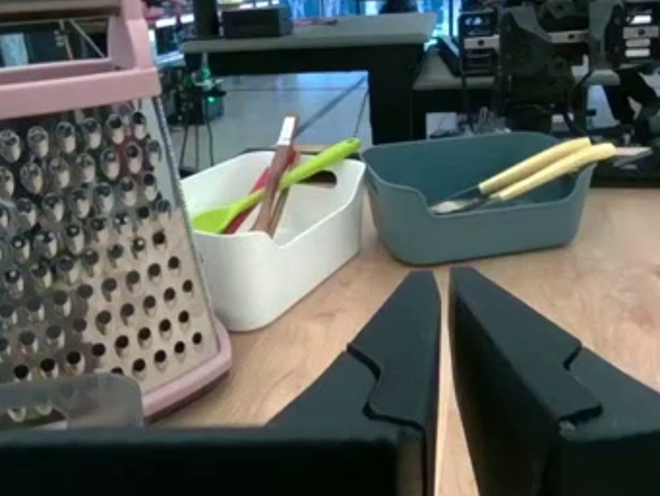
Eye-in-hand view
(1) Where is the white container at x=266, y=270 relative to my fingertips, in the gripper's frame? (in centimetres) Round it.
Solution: 9 to the left, then 16 down, then 31 forward
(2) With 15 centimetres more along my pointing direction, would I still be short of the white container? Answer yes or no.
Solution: yes
